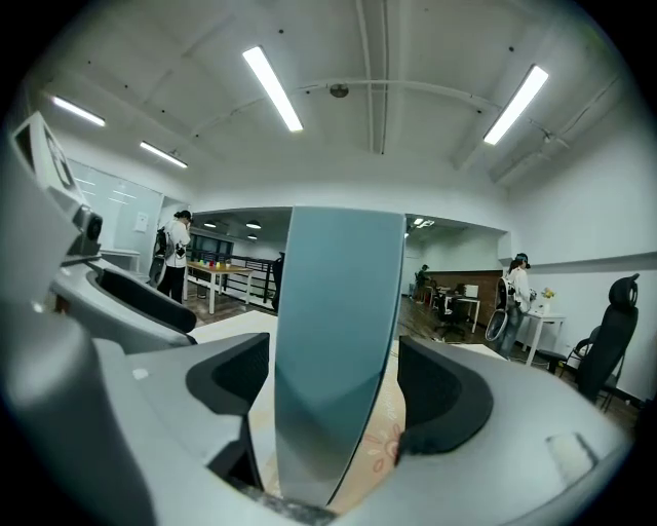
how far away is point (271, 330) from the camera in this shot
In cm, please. About 57.1 cm from the camera.
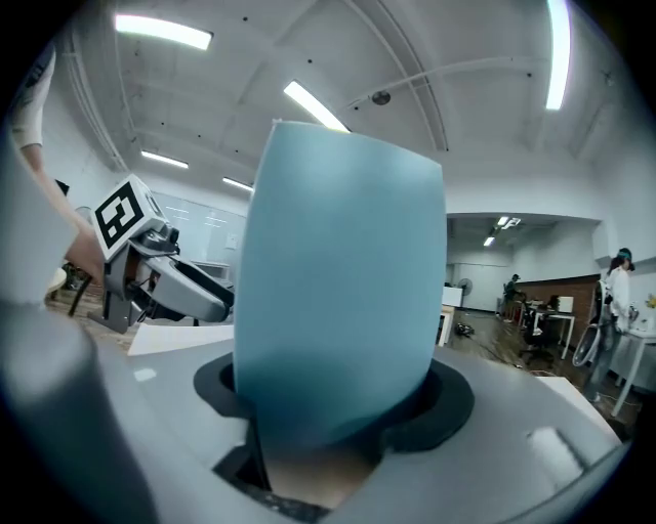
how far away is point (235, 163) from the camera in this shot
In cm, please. About 334.1 cm from the camera.
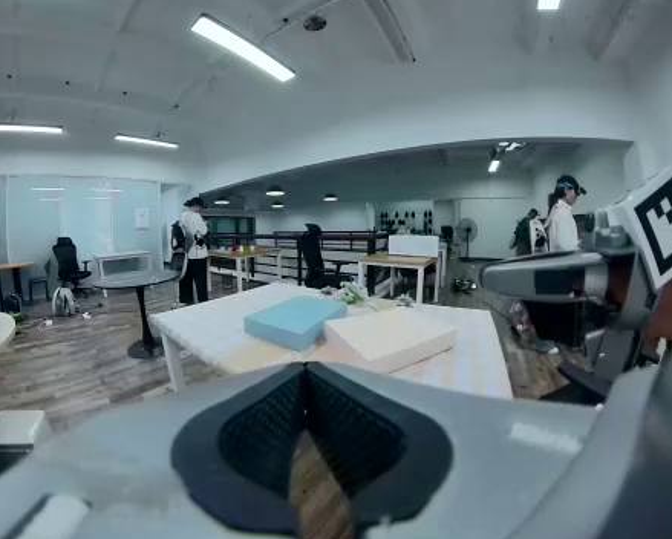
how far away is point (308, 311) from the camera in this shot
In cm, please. About 81.0 cm from the camera.
